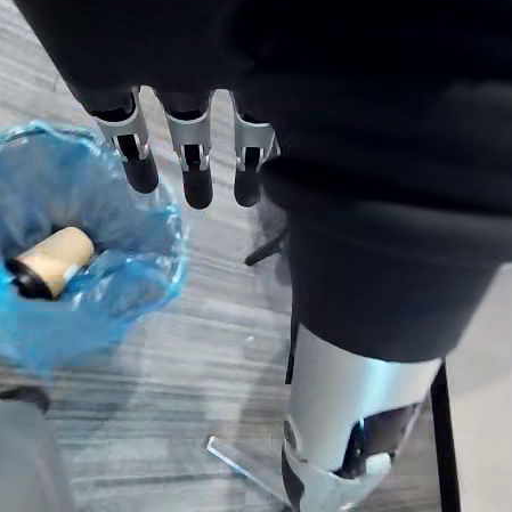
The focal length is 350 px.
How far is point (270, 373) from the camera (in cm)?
74.5
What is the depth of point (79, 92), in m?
0.091
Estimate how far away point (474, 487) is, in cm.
86.2
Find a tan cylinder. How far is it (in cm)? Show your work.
Position in the image: (55, 260)
Edge pixels: (37, 275), (81, 232)
Size in the image = sqrt((81 - 37)**2 + (275 - 232)**2) = 62 px
True size ~ 10.0 cm
Depth = focal length * true size / size in the image = 350 * 10.0 / 62 = 56.5 cm
